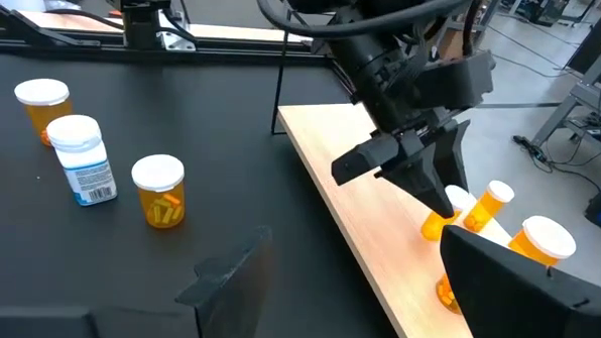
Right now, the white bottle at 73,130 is 0.315m from the gripper tips.
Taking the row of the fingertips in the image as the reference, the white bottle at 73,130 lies above it.
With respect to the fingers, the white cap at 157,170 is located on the left.
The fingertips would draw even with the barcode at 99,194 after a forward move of 0.215m.
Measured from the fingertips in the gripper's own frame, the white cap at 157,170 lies 0.170m left, 0.043m down and 0.199m forward.
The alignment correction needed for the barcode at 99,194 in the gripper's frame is 0.245m left and 0.074m down.
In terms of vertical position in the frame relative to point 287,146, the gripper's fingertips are further down.
